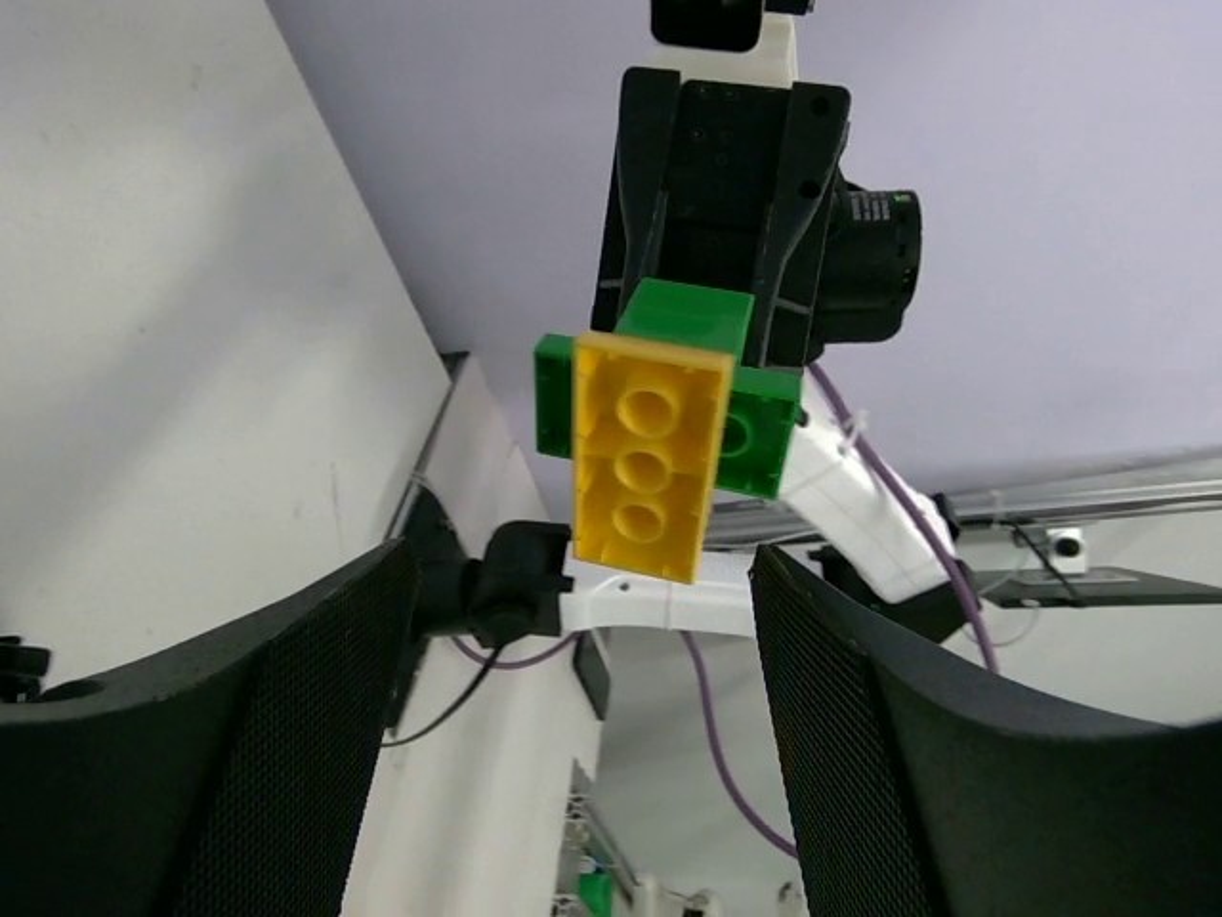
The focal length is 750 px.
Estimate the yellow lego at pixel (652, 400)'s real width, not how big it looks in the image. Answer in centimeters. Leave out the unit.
3.2
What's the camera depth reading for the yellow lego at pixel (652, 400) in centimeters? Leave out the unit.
15.8
